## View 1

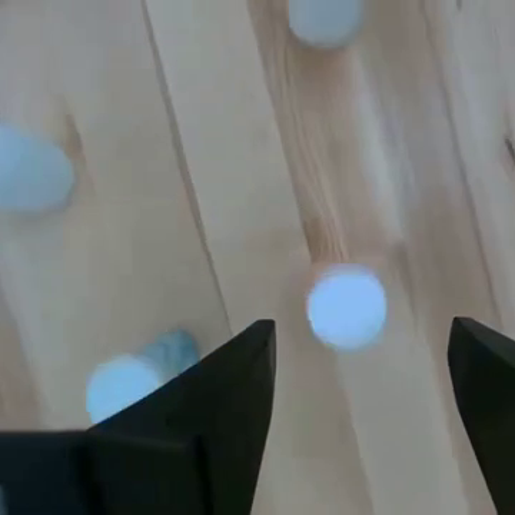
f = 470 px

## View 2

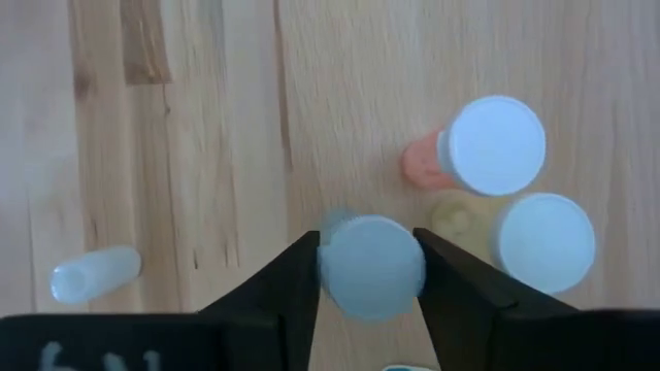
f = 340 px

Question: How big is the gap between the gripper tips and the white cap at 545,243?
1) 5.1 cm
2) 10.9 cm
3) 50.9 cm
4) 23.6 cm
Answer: 1) 5.1 cm

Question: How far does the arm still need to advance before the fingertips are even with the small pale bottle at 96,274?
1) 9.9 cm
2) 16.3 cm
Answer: 1) 9.9 cm

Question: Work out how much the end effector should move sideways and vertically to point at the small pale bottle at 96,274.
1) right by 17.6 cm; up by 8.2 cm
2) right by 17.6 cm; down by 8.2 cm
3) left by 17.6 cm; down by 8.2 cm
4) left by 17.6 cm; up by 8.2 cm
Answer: 3) left by 17.6 cm; down by 8.2 cm

